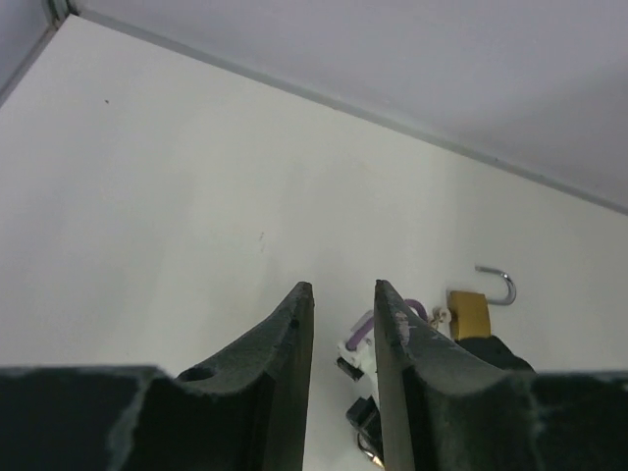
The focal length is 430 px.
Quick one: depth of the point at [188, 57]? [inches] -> 24.5 in
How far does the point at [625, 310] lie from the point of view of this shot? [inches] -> 24.7 in
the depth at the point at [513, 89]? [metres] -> 0.578 m
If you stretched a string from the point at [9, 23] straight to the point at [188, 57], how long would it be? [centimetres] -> 20.7 cm
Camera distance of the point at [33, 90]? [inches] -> 21.3 in
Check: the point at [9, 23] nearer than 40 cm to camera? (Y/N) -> N
